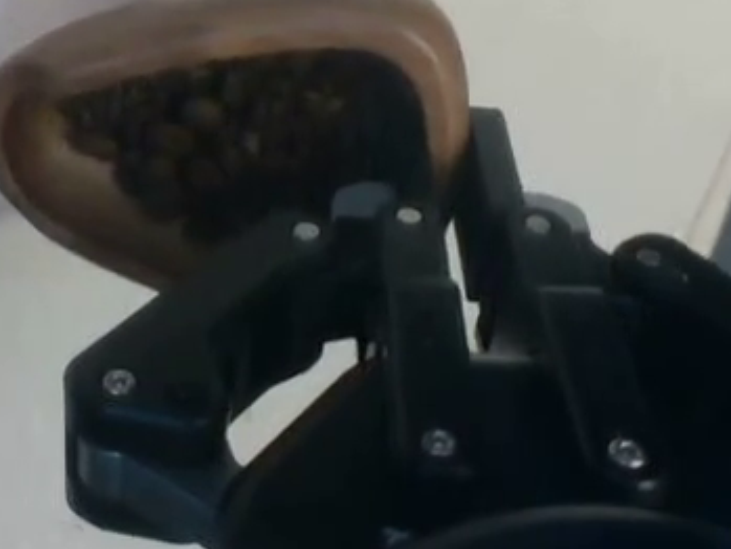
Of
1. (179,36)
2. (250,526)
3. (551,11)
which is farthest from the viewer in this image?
(551,11)

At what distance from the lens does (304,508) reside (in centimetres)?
13.8

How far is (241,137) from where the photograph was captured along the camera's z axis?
21.9 cm

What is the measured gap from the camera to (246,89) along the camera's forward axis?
215 mm

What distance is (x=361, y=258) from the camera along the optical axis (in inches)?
7.19

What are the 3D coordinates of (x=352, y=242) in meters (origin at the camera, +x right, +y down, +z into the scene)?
(-0.002, -0.005, 0.183)

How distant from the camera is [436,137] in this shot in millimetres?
206

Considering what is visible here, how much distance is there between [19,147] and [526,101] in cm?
28.3

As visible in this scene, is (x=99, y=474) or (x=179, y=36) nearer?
(x=99, y=474)

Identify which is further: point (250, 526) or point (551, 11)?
point (551, 11)

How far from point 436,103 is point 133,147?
0.053 metres

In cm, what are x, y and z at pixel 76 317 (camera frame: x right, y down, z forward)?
(-9.7, 1.4, 42.2)

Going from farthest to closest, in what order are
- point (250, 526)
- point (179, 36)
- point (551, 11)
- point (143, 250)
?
point (551, 11) > point (143, 250) > point (179, 36) > point (250, 526)

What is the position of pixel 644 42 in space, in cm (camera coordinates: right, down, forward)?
(10.1, -8.4, 48.1)

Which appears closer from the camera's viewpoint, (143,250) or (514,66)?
(143,250)

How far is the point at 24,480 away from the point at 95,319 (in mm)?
71

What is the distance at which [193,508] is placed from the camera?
15.0 cm

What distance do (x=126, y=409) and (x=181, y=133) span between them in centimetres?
7.9

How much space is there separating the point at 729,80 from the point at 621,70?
2.24 inches

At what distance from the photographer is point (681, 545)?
12.2cm

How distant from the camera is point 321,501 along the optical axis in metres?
0.139

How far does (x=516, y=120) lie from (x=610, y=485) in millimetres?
346

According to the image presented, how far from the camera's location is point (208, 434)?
0.151 m
